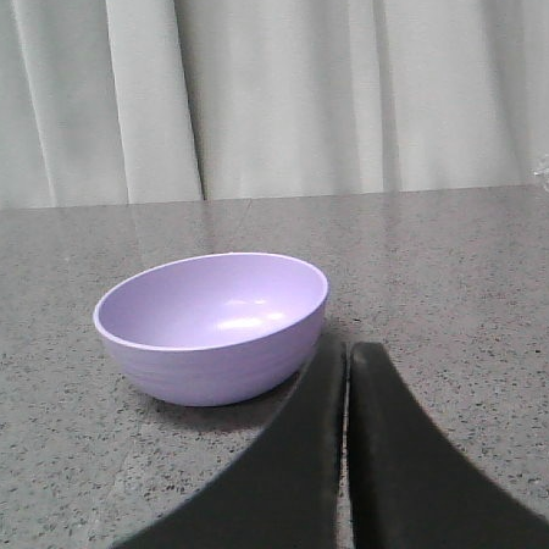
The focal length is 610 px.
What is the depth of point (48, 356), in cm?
41.5
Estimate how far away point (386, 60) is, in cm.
76.1
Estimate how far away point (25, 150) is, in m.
0.78
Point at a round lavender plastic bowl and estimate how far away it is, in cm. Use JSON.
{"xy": [212, 323], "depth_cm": 40.5}
